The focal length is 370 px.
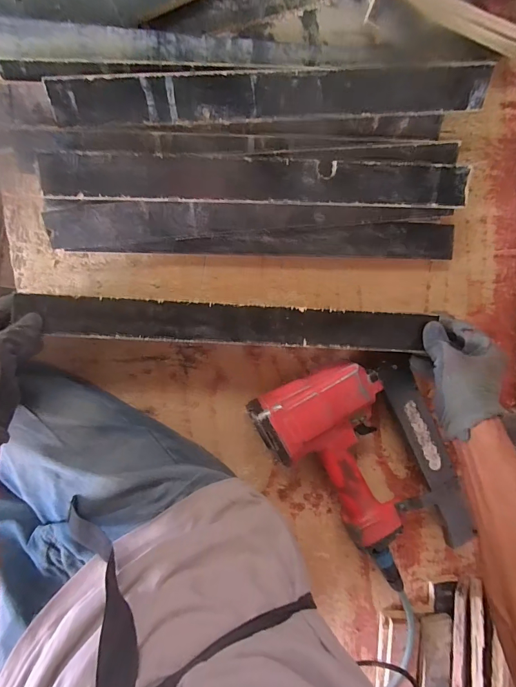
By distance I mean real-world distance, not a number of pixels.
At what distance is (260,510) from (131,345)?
26.3cm

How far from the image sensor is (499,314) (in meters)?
0.537

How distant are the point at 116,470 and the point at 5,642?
20.8 cm

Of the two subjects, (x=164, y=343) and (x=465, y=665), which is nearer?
(x=164, y=343)

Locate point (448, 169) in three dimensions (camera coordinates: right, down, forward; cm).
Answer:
(22.7, -20.7, 44.4)

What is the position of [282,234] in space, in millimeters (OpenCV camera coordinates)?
(31, -139, 475)

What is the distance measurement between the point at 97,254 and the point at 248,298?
20.2cm

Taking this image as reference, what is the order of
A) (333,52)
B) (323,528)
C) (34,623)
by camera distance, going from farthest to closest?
(323,528) > (333,52) > (34,623)

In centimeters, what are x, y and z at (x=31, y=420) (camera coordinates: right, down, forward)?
(-25.4, 8.7, 41.8)

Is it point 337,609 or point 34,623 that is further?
point 337,609

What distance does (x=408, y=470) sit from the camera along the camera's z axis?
554 millimetres

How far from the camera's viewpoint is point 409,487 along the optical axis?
1.827 ft

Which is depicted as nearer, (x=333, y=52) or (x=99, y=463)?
(x=99, y=463)

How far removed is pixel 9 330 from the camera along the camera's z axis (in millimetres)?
391

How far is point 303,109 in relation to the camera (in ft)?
1.420

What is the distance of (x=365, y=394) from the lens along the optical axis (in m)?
0.468

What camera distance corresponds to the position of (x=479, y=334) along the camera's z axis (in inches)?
16.41

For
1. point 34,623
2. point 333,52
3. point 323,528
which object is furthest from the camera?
point 323,528

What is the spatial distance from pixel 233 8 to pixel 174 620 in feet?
2.139

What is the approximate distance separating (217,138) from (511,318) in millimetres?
470

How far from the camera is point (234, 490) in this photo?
42.6 cm

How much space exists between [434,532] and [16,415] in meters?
0.611

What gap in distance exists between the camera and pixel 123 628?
31.5 centimetres
